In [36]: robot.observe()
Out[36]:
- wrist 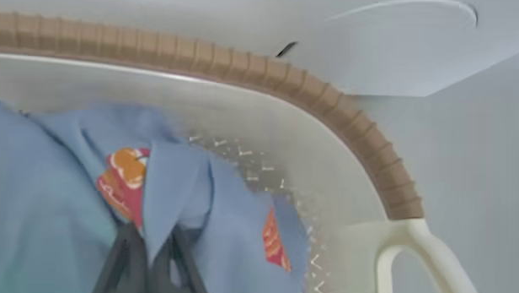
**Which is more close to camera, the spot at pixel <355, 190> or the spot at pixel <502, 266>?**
The nearer one is the spot at pixel <355, 190>.

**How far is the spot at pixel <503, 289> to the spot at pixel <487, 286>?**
The distance is about 1.7cm.

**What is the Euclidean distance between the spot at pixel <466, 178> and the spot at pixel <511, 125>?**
Close to 8.2cm.

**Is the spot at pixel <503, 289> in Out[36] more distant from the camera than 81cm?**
Nope

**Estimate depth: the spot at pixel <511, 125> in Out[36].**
42.3cm from the camera.

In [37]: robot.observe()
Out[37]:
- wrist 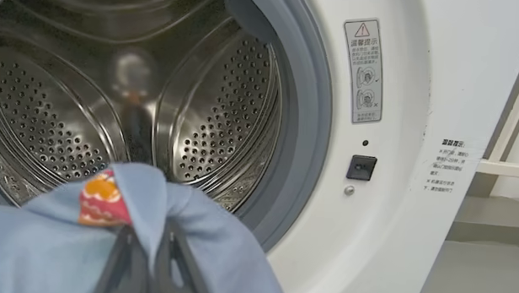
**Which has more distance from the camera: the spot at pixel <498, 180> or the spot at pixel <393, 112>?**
The spot at pixel <498, 180> is deeper.

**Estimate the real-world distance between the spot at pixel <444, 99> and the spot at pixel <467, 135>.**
Roughly 4.0cm.

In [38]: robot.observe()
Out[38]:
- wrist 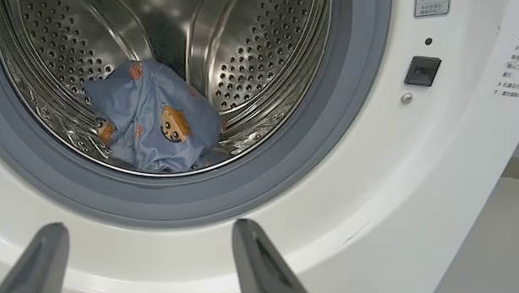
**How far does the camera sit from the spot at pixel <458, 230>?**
40.4cm, roughly.

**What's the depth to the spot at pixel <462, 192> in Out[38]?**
Looks like 38.2cm.

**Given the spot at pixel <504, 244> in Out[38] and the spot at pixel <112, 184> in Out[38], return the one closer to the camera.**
The spot at pixel <112, 184> in Out[38].

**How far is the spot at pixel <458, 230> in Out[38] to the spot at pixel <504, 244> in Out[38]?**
Straight line: 69.4cm.

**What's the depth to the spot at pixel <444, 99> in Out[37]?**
About 34.5cm.

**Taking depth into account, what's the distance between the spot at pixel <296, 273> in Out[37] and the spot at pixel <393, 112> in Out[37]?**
It comes to 16.4cm.

